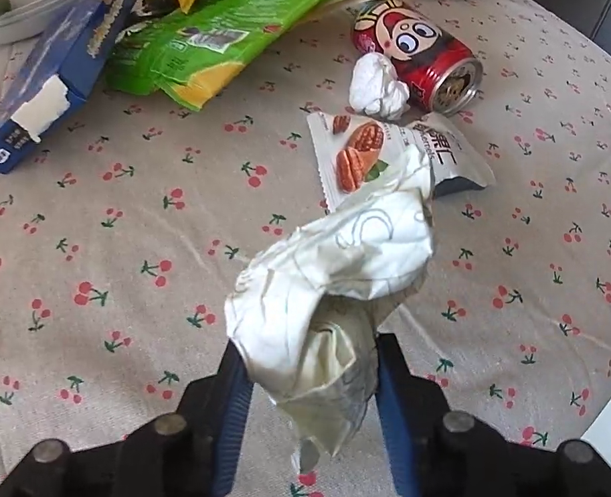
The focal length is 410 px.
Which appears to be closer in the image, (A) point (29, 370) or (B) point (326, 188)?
(A) point (29, 370)

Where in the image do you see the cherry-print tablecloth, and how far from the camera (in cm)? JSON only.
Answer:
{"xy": [95, 236], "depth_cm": 18.8}

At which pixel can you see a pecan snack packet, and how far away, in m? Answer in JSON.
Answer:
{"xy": [383, 150], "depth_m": 0.201}

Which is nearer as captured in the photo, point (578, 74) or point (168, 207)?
point (168, 207)

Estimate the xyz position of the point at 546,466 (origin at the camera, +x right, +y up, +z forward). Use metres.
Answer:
(0.048, -0.044, 0.064)

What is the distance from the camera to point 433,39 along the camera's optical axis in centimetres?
22.1

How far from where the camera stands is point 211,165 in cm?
21.7

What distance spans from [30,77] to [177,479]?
0.238 m

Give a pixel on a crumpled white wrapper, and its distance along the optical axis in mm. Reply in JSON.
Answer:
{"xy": [330, 304], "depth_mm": 101}

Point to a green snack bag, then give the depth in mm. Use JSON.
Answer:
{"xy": [222, 23], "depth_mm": 234}

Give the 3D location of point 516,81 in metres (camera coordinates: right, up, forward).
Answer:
(0.176, 0.139, 0.291)

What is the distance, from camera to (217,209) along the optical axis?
0.202 meters

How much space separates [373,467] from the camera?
141 mm

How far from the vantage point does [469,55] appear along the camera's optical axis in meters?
0.219

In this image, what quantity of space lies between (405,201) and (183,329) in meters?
0.115

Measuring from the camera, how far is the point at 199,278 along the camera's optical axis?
7.14 inches

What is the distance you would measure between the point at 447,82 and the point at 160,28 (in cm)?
19.6

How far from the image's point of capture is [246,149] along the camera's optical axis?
22.5cm

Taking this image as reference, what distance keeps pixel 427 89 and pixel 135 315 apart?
20.2cm

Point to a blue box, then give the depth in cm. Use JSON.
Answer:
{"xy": [62, 76], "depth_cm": 16.3}

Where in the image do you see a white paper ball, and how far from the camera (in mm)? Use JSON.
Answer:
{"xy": [378, 86], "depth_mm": 221}

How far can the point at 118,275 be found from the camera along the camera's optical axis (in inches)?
7.00

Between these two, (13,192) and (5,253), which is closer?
(5,253)
